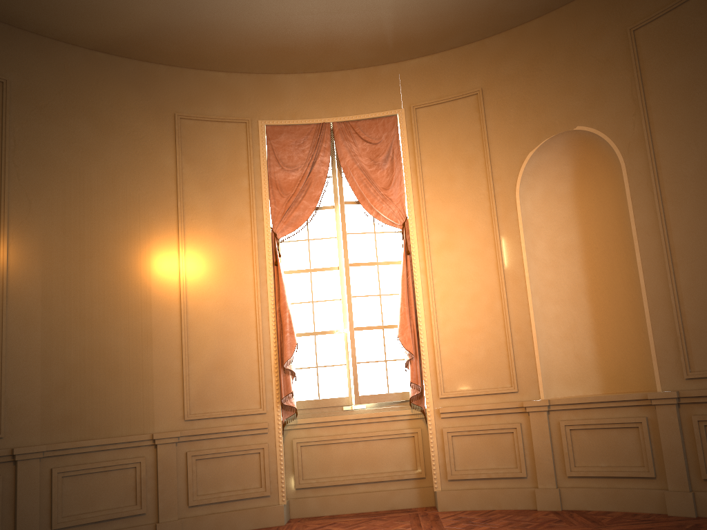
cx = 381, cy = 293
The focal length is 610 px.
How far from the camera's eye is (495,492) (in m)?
5.21

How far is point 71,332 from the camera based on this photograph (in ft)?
16.1

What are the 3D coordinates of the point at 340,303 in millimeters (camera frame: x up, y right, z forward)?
(-97, -398, 5939)

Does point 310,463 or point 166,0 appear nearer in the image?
point 166,0

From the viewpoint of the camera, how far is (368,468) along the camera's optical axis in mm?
5679

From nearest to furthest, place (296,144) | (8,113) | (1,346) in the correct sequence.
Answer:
(1,346), (8,113), (296,144)

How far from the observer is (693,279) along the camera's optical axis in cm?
448

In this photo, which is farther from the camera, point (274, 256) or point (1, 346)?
point (274, 256)

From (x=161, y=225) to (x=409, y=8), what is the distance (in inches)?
113

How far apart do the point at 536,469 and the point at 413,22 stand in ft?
13.2

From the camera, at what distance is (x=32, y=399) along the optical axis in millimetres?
4629

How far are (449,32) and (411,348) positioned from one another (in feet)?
9.58

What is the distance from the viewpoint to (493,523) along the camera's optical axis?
4.70 m

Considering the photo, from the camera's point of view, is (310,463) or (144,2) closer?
(144,2)

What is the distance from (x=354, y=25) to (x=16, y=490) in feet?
15.0

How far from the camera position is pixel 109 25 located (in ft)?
16.8

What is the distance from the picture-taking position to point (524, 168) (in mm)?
5451

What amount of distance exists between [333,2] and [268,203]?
1.86m

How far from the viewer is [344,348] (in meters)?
5.86

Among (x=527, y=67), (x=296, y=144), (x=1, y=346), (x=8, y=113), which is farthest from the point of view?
(x=296, y=144)

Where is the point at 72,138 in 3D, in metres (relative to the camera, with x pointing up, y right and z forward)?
(1.31, -2.62, 5.18)

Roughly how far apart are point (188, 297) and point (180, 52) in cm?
224

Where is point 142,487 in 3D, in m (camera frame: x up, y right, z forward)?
(-1.58, -1.94, 4.97)
